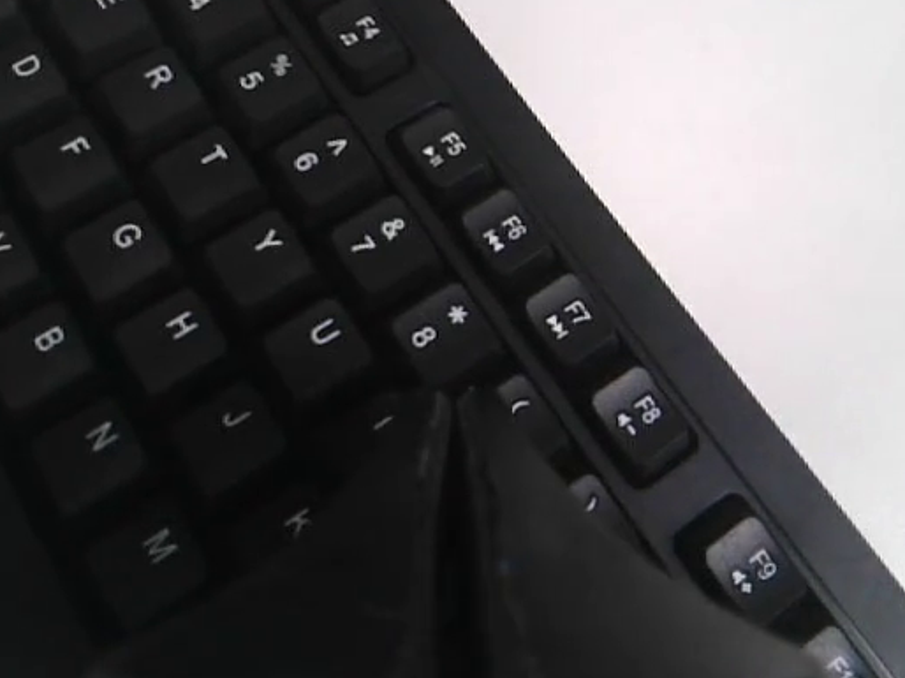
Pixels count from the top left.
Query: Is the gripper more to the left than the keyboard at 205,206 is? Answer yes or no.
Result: no
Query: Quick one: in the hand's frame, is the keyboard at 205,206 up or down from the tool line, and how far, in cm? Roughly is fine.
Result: up 3
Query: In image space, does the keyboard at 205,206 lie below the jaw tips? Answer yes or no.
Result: no
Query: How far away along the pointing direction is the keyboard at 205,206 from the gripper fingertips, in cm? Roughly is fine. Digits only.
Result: 4
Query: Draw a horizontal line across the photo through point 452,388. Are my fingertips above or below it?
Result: below
